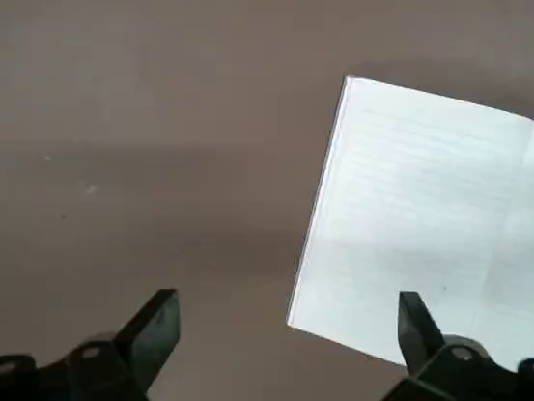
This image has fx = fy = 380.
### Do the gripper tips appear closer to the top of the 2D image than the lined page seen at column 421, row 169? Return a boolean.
False.

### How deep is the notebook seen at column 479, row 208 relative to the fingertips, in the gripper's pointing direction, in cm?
That'd be 13.3 centimetres.

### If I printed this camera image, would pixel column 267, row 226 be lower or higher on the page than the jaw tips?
In the camera image, pixel column 267, row 226 appears higher than the jaw tips.

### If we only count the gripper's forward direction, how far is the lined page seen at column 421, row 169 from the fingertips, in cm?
About 13.5 centimetres.

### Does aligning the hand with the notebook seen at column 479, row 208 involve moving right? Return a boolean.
True

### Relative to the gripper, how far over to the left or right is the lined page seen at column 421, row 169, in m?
0.090 metres right to line up with the lined page seen at column 421, row 169.

